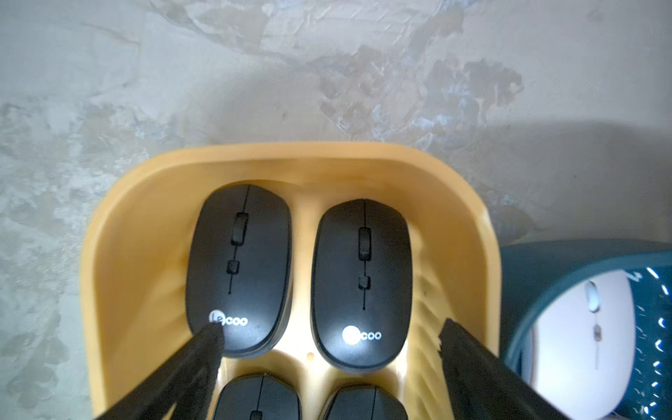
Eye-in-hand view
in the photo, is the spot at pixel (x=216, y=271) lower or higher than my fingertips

Higher.

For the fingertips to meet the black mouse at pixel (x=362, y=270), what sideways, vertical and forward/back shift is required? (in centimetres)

1.6 centimetres right, then 0.3 centimetres up, then 3.8 centimetres forward.

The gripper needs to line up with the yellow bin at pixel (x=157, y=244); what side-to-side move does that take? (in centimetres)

9.4 centimetres left.

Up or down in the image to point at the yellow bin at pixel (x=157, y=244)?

Up.

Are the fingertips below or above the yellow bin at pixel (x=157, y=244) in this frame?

Below.

